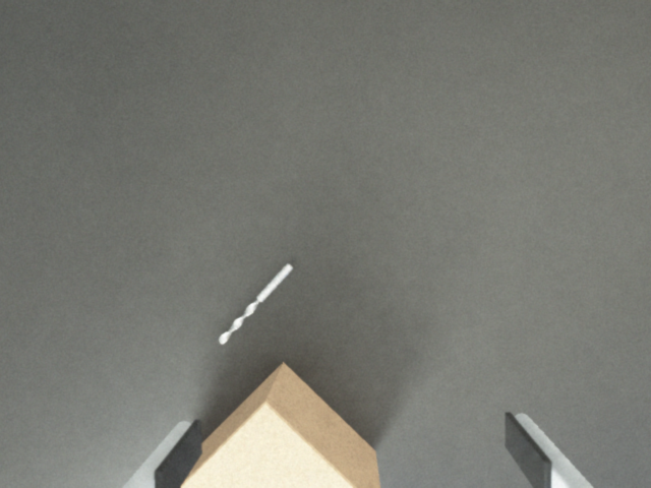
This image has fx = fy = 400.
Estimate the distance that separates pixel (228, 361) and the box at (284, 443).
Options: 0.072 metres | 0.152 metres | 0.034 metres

0.072 metres

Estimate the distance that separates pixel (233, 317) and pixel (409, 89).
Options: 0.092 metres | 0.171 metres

0.171 metres

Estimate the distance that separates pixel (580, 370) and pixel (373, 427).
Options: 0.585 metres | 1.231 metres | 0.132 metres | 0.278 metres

0.132 metres

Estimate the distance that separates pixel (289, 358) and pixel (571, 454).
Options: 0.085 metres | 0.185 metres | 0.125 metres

0.185 metres

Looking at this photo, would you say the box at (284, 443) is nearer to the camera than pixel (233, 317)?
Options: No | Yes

Yes

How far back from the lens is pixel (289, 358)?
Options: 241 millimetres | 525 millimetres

241 millimetres

